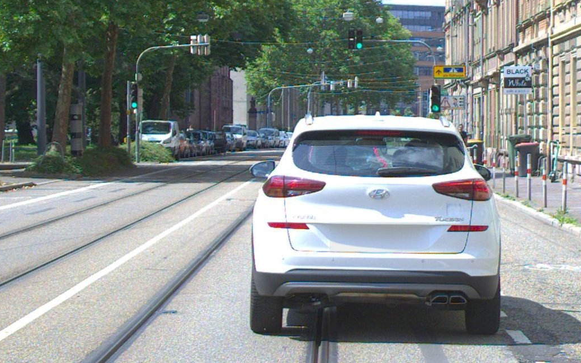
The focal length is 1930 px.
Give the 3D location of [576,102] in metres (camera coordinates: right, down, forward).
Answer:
(8.29, -2.27, 55.80)

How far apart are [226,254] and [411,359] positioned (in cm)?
1062

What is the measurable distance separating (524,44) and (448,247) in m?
58.6

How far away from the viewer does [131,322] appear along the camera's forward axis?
15.3 m

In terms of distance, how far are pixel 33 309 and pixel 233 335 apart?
2370mm

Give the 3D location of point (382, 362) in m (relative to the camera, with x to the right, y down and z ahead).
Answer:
(0.61, 1.19, 12.82)

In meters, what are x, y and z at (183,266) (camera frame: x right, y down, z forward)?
(-1.16, 0.92, 21.14)

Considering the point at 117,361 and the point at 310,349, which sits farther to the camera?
the point at 310,349

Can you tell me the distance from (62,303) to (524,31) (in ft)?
190

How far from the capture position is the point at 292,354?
13.3 m

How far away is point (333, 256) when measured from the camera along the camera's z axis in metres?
13.3

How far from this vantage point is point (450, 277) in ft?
43.7

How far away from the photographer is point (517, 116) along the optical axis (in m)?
75.7

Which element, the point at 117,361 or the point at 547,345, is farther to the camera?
the point at 547,345

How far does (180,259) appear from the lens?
2220 cm

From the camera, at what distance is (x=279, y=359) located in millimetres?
12869

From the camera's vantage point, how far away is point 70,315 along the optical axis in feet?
50.5

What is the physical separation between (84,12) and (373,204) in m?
42.3

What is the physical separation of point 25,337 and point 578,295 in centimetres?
632

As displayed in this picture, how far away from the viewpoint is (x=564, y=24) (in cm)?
5942
